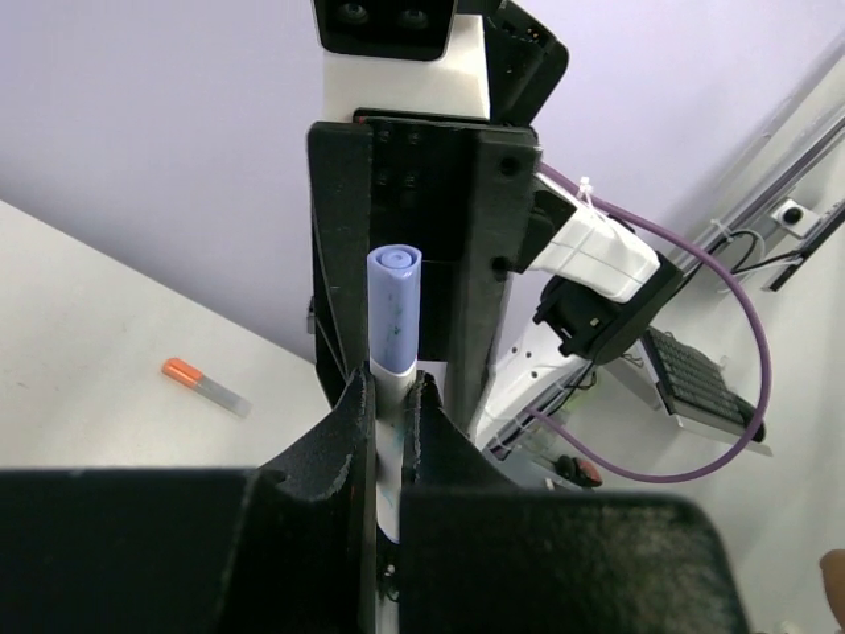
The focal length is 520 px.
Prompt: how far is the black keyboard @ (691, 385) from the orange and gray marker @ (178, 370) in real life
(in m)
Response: About 0.723 meters

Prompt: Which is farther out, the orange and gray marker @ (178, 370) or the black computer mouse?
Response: The black computer mouse

